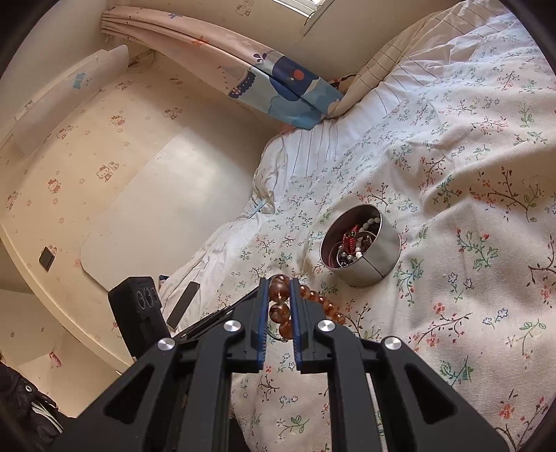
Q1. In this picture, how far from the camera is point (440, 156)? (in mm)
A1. Roughly 196 millimeters.

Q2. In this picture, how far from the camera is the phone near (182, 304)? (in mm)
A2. Roughly 562 millimeters.

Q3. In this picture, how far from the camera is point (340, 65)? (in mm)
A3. Roughly 779 millimeters.

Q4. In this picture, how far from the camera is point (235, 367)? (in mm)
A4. Roughly 65 millimeters.

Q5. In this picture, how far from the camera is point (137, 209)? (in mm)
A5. Roughly 813 millimeters.

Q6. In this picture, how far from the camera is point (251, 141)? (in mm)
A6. Roughly 1201 millimeters.

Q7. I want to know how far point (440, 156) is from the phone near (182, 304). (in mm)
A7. Roughly 679 millimeters.

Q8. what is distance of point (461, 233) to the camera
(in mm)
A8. Roughly 144 millimeters.

